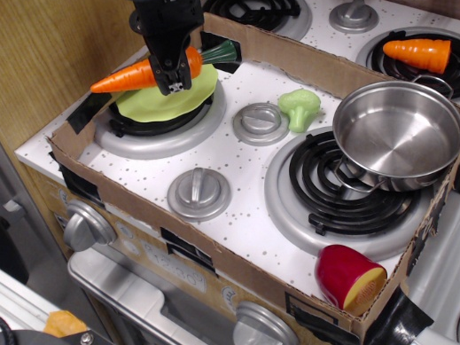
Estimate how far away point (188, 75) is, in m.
0.426
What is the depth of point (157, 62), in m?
0.409
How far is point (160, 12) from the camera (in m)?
0.387
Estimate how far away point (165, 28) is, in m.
0.401
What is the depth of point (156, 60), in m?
0.410
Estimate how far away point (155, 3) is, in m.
0.378
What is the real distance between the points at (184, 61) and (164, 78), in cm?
2.3
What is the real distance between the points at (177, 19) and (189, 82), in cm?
5.9
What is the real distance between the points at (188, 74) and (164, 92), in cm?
3.0
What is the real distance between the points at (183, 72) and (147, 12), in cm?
5.7
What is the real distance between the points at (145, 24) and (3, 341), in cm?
22.5
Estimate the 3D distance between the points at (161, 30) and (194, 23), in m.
0.025
